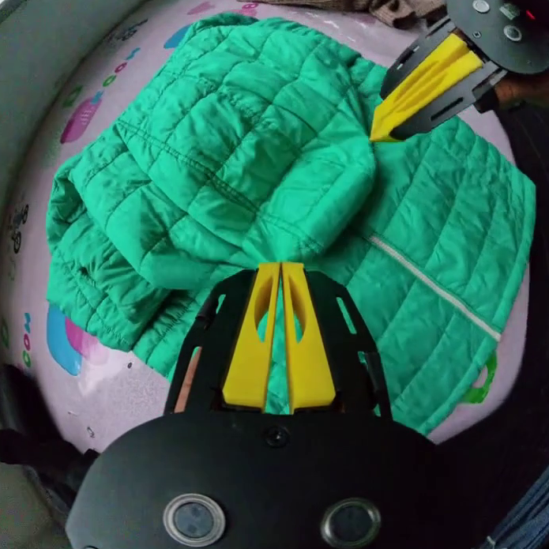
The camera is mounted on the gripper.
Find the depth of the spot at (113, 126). Roughly 7 inches
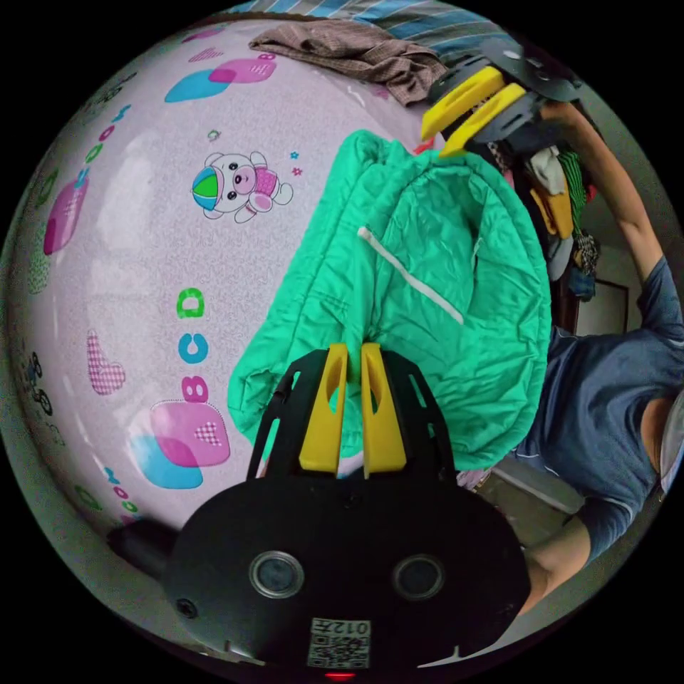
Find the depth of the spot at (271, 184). Roughly 7 inches
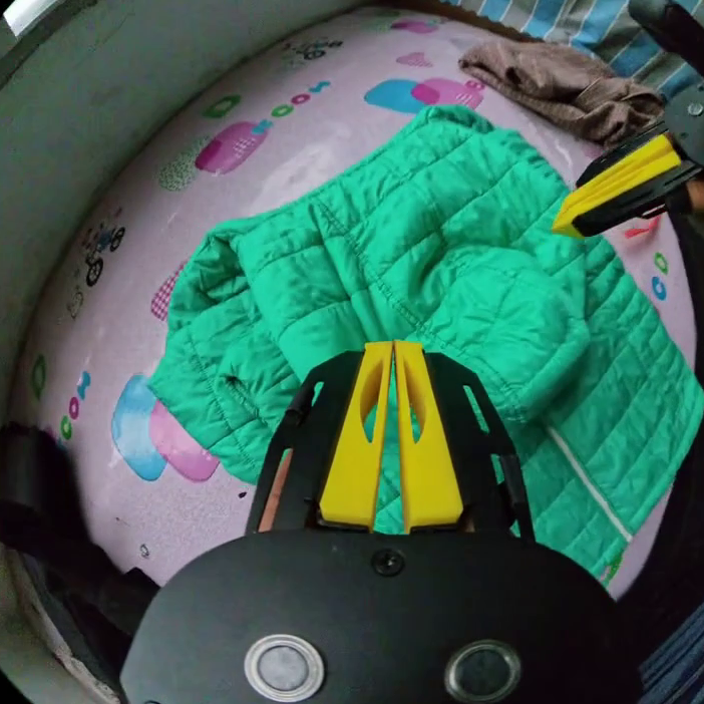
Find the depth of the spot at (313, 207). Roughly 9 inches
